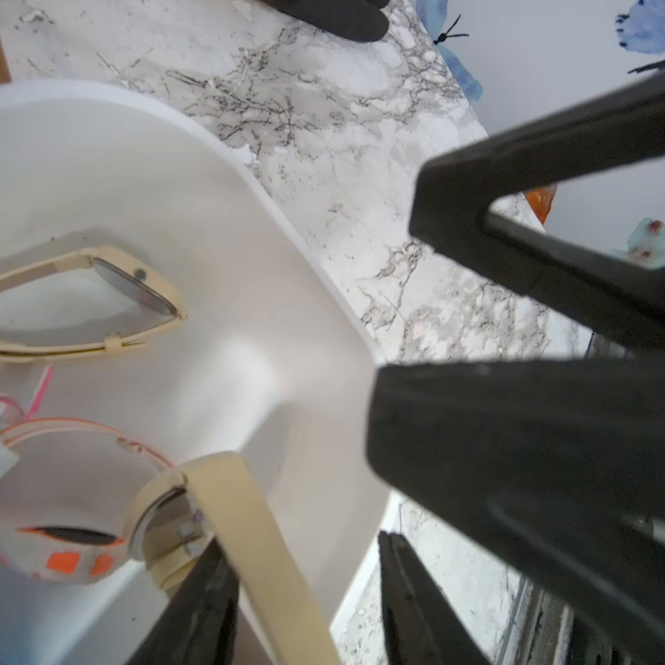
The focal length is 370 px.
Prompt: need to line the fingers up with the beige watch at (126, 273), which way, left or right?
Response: left

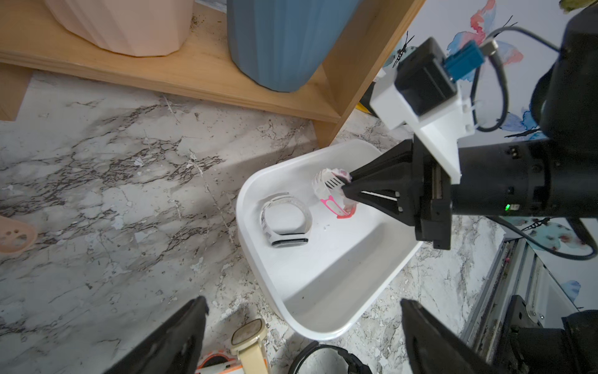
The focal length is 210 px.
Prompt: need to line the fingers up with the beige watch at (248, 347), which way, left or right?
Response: left

